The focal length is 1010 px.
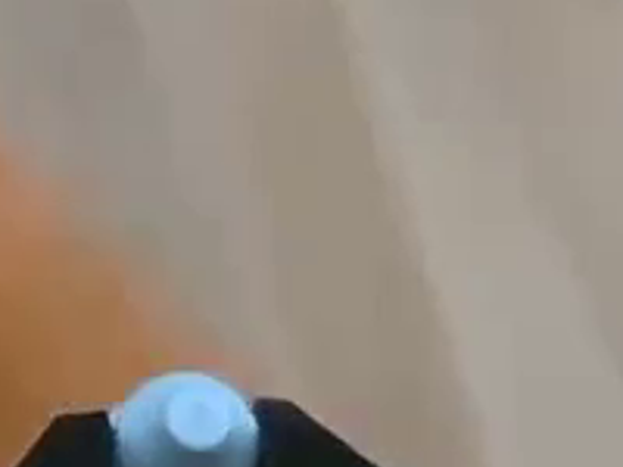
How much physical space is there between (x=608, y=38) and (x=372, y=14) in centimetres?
8.8

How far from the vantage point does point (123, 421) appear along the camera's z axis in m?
0.094

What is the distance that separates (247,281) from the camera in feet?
0.989

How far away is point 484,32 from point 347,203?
0.100 meters

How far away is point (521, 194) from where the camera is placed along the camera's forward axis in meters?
0.349

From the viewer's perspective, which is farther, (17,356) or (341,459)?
(17,356)

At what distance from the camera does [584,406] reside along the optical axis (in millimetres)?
310

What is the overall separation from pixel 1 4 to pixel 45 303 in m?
0.118

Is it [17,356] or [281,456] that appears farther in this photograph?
[17,356]

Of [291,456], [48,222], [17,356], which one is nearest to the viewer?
[291,456]

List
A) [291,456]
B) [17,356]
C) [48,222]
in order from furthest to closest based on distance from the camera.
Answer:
[48,222] → [17,356] → [291,456]

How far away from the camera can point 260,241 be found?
31.0 cm

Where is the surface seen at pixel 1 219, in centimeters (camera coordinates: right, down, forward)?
(-9.2, -0.4, 28.9)

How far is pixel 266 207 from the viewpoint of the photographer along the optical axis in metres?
0.318

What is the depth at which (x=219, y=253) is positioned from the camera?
30.3 cm

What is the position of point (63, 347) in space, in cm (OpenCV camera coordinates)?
(-6.9, 3.1, 27.1)

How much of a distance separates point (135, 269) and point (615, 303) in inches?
5.78

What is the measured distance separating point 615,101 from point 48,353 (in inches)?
8.75

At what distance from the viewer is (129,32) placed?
0.343m

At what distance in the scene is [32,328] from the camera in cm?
27.2

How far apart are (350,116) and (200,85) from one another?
0.166 feet

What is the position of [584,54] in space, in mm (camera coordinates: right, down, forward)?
(93, -64, 394)
